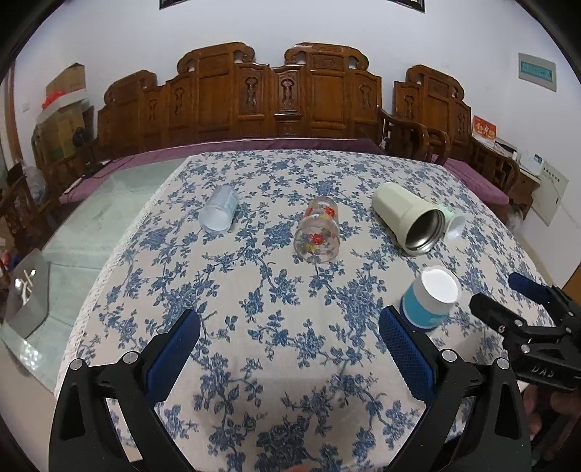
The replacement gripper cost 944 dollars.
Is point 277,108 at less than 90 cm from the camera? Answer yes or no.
No
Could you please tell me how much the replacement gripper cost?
The replacement gripper cost 944 dollars.
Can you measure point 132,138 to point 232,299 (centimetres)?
About 163.2 cm
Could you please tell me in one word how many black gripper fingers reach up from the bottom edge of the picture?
Two
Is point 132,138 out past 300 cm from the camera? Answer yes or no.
No
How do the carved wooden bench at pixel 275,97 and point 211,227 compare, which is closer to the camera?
Point 211,227
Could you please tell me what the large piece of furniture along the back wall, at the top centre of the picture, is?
It is a carved wooden bench with a tall back.
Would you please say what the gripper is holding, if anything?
Nothing; it is empty.
